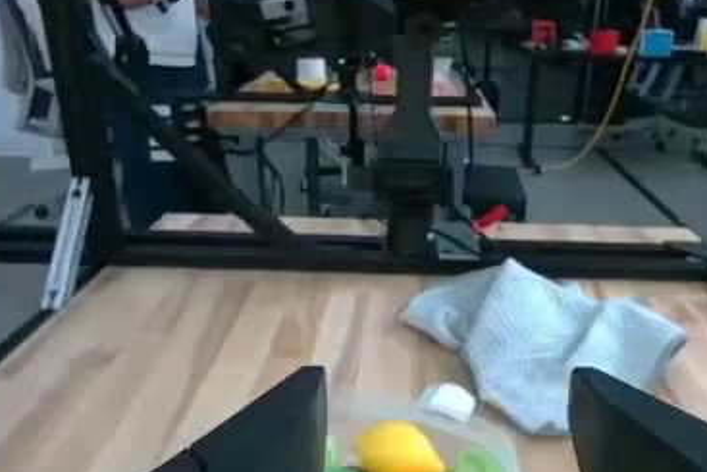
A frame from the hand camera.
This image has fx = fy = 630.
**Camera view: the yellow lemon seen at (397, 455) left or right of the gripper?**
Left

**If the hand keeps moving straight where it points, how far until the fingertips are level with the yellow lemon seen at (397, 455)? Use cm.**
24.4 cm

